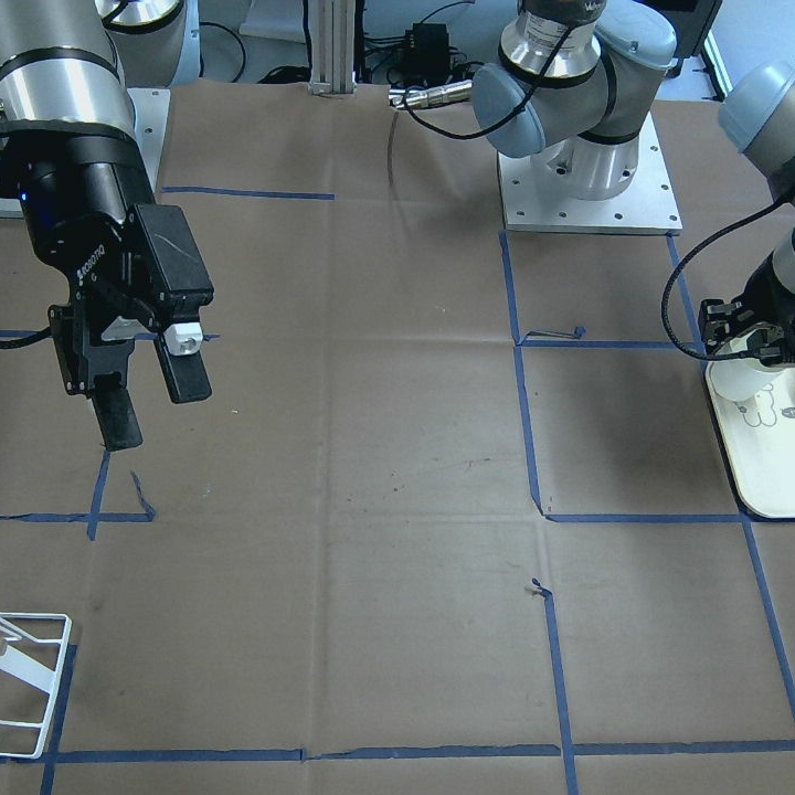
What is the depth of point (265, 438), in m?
0.897
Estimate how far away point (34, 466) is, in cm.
86.5
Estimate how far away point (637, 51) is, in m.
0.914
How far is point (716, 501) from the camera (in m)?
0.883
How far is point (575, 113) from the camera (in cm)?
92.2
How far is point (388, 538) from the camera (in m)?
0.846
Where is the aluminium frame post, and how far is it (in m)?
(332, 23), 1.092 m
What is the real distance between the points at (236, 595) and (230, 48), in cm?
197.5
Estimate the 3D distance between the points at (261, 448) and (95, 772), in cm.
36.3
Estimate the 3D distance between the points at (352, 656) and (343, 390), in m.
0.315
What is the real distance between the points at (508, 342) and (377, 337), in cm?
16.8
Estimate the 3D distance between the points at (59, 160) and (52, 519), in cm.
51.3
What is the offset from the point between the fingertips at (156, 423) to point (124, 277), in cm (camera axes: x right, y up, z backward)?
-1.3, 8.2, 1.7
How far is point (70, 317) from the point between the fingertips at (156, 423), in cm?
10.8
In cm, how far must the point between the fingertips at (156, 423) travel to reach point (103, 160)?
15.3
